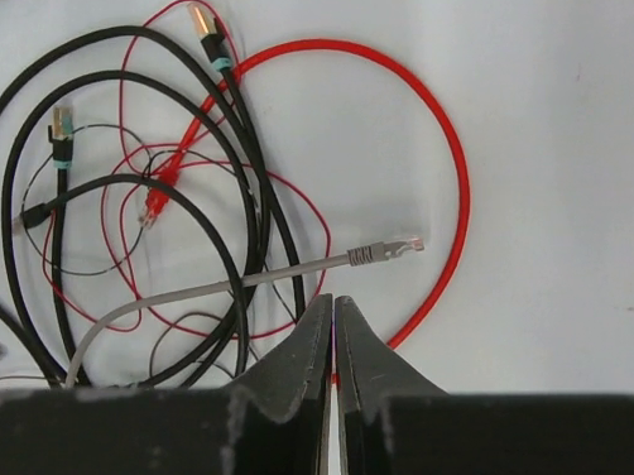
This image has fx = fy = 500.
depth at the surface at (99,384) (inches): 15.1
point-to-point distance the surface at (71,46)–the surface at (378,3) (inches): 8.6
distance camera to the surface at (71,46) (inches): 13.9
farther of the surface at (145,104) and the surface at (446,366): surface at (145,104)
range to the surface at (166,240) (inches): 13.7
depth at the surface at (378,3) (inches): 11.1
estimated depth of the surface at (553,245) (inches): 10.4
